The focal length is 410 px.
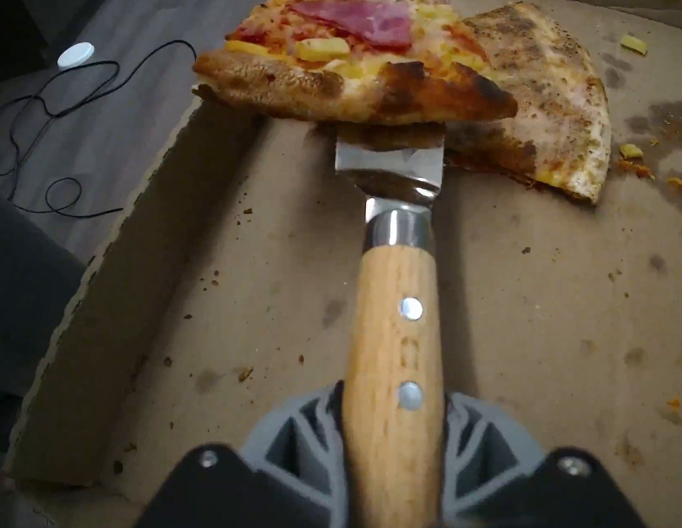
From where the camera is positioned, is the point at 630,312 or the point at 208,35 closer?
the point at 630,312

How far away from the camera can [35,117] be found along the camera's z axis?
4.998 ft

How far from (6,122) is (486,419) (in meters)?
2.14

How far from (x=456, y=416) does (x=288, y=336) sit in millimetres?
99

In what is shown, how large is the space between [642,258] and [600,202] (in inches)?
1.45

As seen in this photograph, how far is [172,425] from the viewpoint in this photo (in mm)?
168

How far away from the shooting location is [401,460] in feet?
0.29

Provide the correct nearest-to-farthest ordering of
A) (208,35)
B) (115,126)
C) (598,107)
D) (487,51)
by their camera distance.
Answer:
(598,107)
(487,51)
(115,126)
(208,35)

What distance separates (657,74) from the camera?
0.24m

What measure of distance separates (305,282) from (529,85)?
0.17 m

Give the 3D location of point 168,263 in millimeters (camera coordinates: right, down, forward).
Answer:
(-81, -1, 191)

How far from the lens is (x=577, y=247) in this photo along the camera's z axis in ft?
0.60

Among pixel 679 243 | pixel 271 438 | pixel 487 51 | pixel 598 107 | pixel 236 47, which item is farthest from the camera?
pixel 487 51

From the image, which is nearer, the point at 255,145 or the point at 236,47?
the point at 236,47

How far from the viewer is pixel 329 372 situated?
0.17m

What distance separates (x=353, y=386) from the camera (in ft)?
0.34

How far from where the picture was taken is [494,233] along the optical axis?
192 mm

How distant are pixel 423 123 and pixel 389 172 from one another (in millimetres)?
27

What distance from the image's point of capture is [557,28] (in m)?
0.24

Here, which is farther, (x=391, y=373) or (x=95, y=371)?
(x=95, y=371)

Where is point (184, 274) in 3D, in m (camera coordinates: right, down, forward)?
(-0.077, 0.005, 0.202)

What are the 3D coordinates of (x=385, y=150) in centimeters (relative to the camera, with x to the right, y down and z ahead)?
(1.6, -4.3, 14.9)

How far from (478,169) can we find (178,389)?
0.597ft
